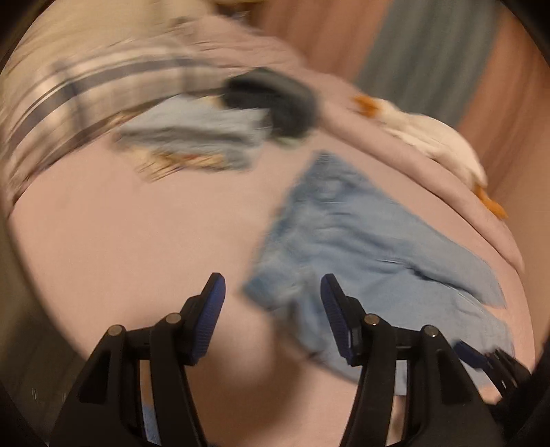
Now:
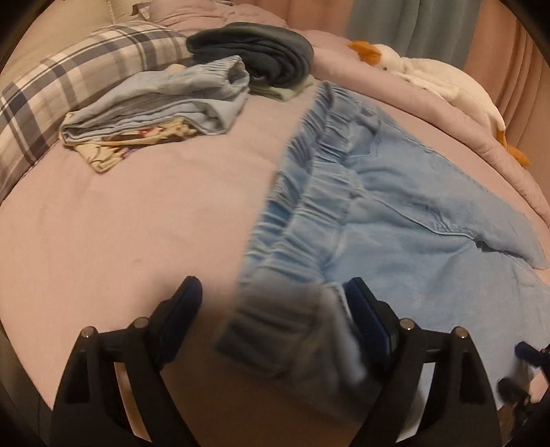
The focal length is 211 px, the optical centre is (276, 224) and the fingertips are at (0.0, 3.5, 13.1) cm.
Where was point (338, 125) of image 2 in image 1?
[325, 180]
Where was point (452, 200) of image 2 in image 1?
[398, 240]
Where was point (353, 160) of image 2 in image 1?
[329, 205]
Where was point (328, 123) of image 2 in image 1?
[318, 179]
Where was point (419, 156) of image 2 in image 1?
[383, 206]
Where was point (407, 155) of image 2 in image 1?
[372, 205]
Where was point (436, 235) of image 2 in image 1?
[376, 260]
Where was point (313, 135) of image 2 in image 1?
[305, 188]
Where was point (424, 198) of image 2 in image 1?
[373, 236]
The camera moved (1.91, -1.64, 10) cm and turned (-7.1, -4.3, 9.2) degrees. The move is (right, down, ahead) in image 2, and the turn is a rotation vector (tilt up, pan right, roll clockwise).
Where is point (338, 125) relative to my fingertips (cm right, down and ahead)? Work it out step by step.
Same point in image 1: (325, 180)
Lens distortion: too large to triangulate
Depth ≈ 16.7 cm
Right of the camera ≈ 5.5 cm
Down from the camera ≈ -8.8 cm
Offset = (right, down, depth) - fingertips = (5.5, -8.8, 16.7) - (0.0, 3.5, 13.1) = (5.5, -12.3, 3.6) cm
Between the fingers? no
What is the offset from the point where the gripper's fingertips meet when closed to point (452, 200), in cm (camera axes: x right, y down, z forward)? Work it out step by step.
Same point in image 1: (398, 240)
Lens distortion: too large to triangulate
Depth ≈ 15.4 cm
Right of the camera ≈ 17.6 cm
Down from the camera ≈ -2.4 cm
Offset = (right, down, depth) - fingertips = (17.6, -2.4, 15.4) - (0.0, 3.5, 13.1) = (17.6, -5.9, 2.3) cm
Between the fingers? no
